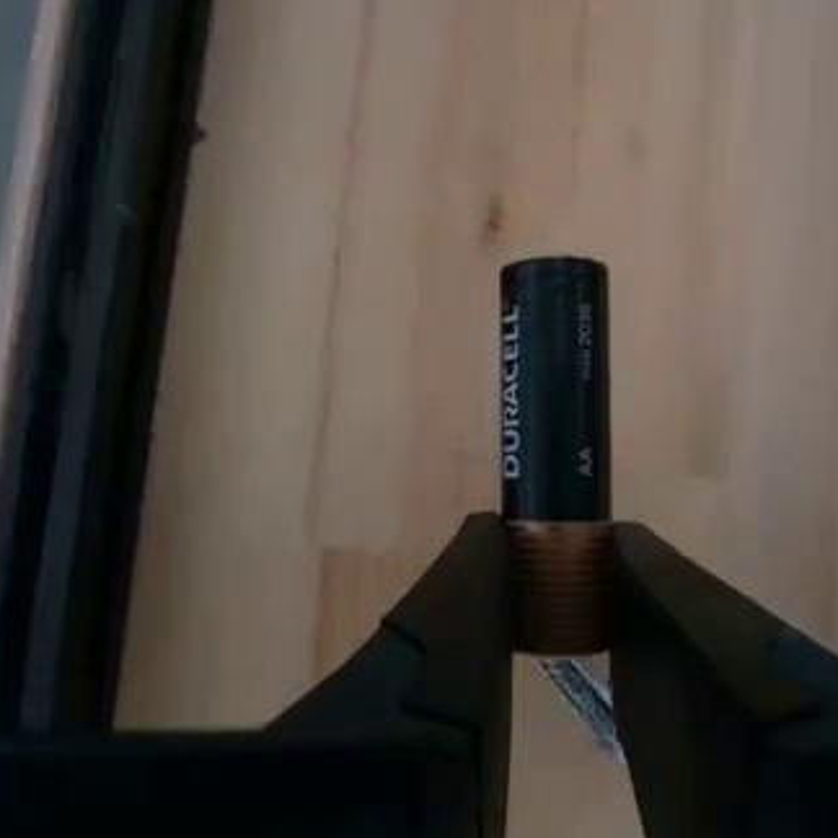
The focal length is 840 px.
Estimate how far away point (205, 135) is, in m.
0.17
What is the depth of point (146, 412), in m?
0.16
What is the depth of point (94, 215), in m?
0.16
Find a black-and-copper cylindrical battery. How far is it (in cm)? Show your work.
Pixel: (557, 376)
Opposite edges: (554, 259), (554, 653)
Apparent span = 653 - 259 = 394 px
Physical span ~ 4.6 cm
Depth = focal length * physical span / apparent span = 840 * 4.6 / 394 = 9.8 cm
